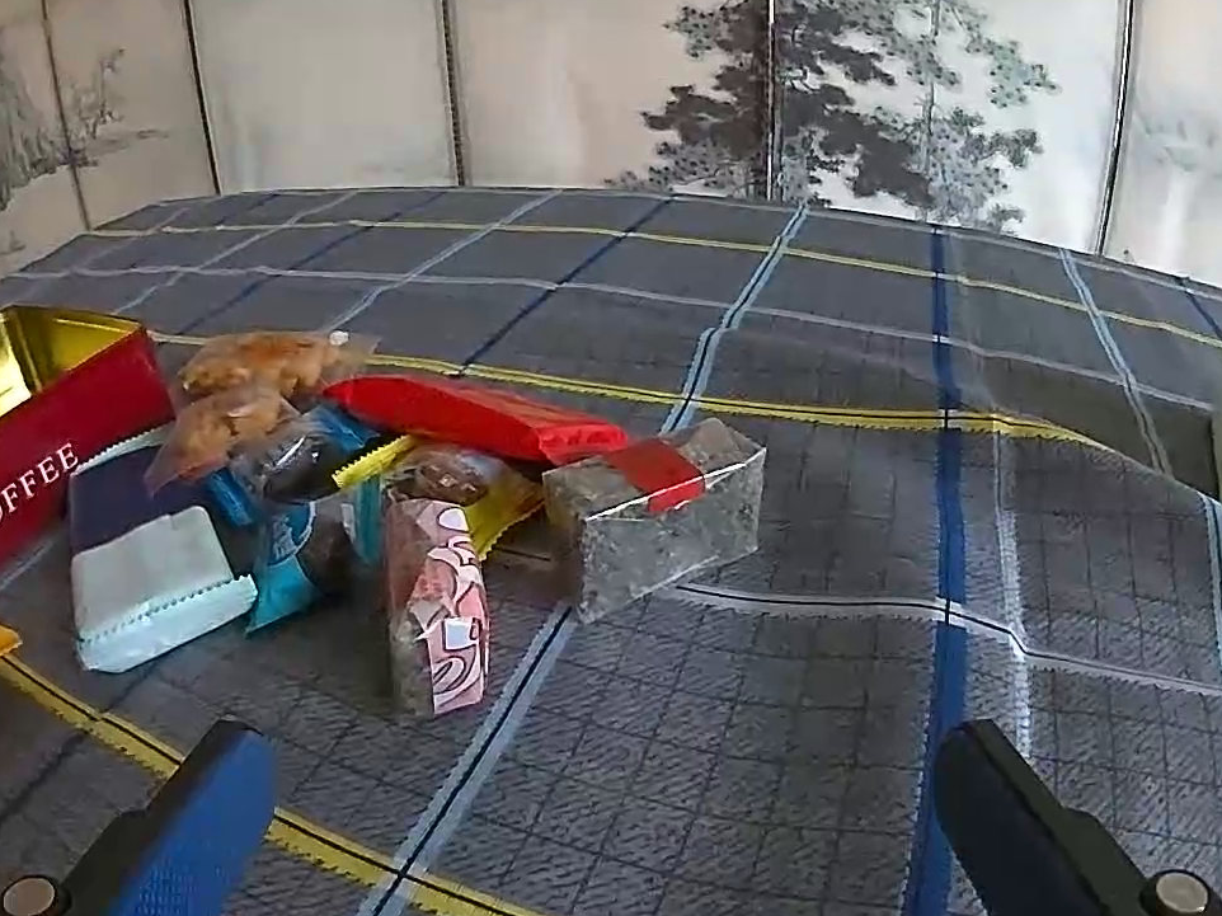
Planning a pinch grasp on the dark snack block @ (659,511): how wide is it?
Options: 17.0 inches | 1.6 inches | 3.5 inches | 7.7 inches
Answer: 1.6 inches
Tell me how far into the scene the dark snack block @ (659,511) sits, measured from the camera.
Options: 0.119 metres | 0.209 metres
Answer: 0.209 metres
